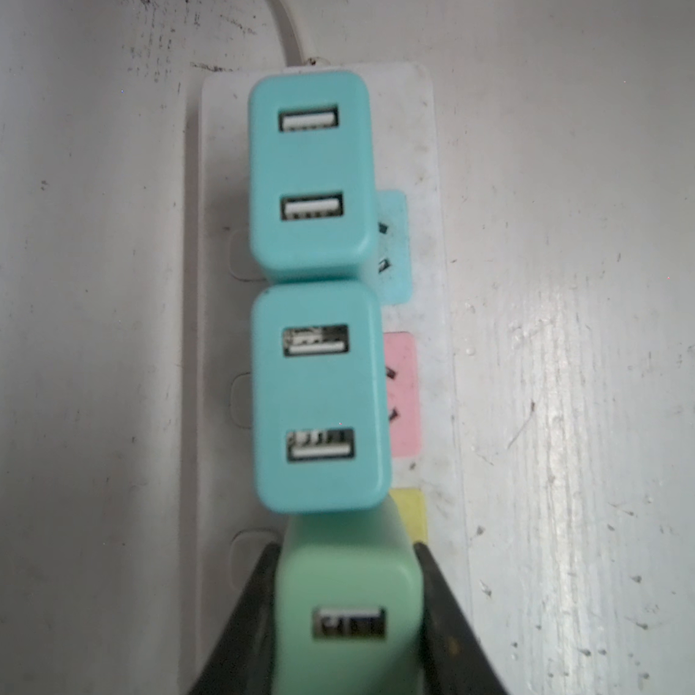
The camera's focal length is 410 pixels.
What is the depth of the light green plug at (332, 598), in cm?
7.0
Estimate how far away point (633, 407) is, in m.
0.147
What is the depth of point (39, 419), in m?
0.155
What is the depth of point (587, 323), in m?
0.152
